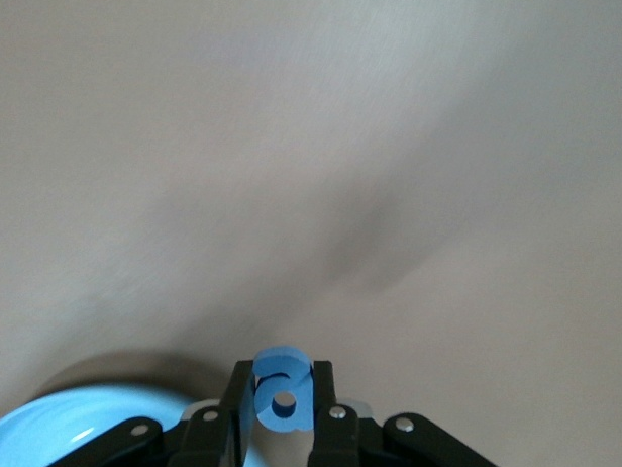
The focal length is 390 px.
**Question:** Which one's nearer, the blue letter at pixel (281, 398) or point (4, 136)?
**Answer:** The blue letter at pixel (281, 398) is nearer.

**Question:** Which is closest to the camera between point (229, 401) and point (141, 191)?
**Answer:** Point (229, 401) is closer to the camera.

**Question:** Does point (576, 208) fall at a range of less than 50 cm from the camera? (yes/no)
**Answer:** Yes.

